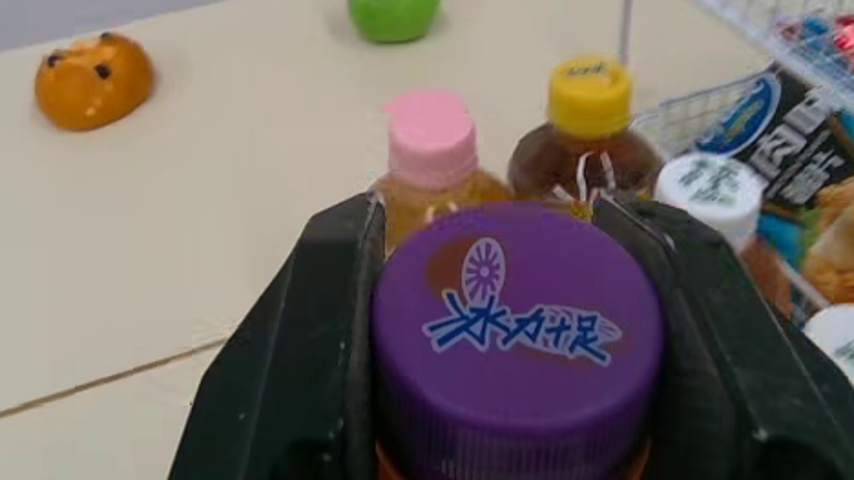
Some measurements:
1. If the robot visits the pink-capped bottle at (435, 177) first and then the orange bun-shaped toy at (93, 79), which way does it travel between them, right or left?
left
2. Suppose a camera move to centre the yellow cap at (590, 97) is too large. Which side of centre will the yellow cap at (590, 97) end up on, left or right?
left
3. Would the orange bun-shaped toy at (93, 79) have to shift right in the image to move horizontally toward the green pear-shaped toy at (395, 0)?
yes
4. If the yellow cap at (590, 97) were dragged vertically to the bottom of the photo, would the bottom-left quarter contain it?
no
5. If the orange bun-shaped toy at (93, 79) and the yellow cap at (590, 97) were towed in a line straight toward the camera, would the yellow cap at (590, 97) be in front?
yes
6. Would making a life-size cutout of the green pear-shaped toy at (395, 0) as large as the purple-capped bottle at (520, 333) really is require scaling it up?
no
